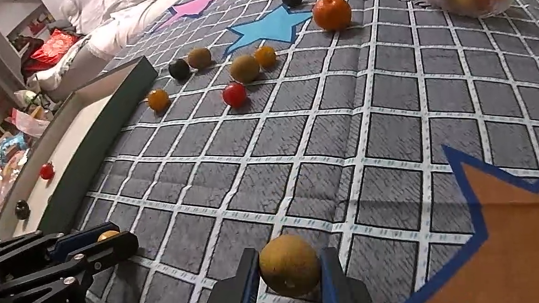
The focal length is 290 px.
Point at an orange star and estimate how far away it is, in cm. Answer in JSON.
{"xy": [517, 284], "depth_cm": 9.7}
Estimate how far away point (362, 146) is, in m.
0.167
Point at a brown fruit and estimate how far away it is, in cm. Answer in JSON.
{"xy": [288, 261], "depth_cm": 10.5}
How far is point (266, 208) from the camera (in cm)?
16.4
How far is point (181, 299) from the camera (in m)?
0.149
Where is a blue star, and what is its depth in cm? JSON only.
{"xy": [277, 25], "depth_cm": 29.8}
